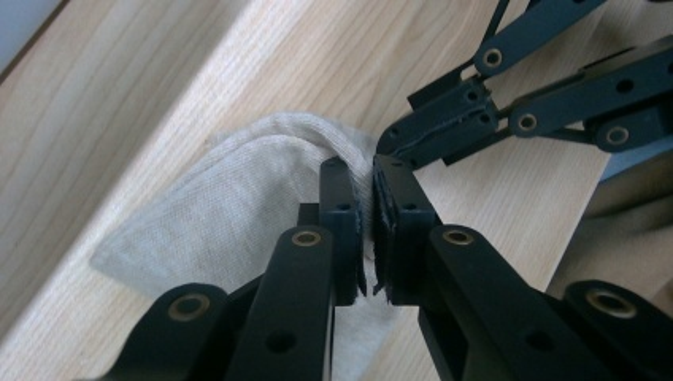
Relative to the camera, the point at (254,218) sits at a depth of 111 millimeters.
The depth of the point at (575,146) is 164 millimeters.
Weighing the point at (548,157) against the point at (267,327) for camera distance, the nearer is the point at (267,327).
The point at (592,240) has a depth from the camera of 207 millimeters.
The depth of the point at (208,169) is 105 millimeters.
